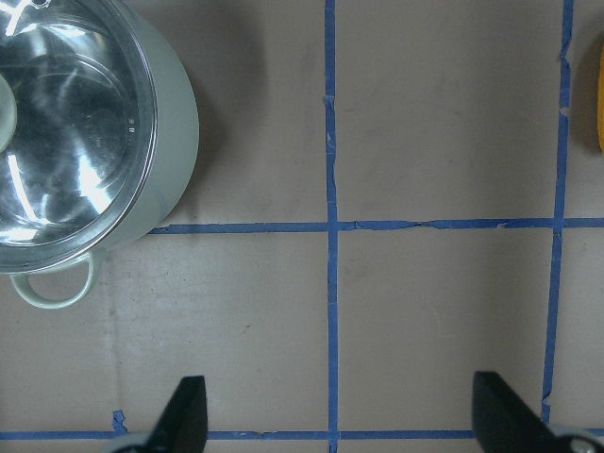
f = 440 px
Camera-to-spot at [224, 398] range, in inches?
19.3
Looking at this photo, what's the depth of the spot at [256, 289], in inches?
18.7
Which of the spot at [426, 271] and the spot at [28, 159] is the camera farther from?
spot at [426, 271]
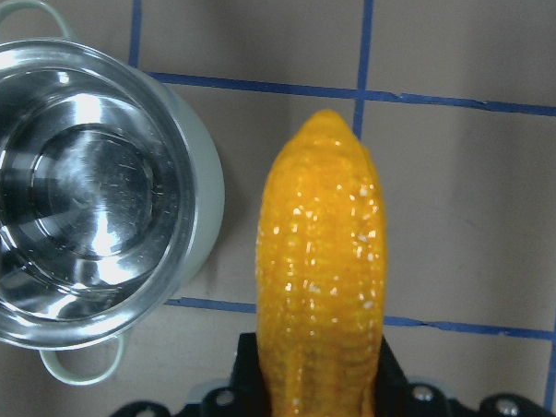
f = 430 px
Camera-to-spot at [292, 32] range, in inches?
17.4
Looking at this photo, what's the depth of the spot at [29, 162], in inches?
16.2
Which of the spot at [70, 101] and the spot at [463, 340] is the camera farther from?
spot at [463, 340]
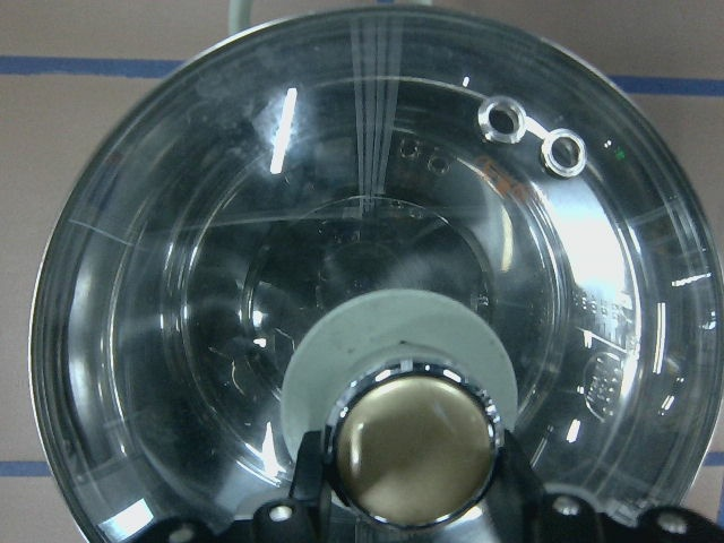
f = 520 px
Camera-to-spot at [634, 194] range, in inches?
7.5
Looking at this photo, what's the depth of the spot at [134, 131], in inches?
6.6
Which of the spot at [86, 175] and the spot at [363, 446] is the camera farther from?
spot at [86, 175]
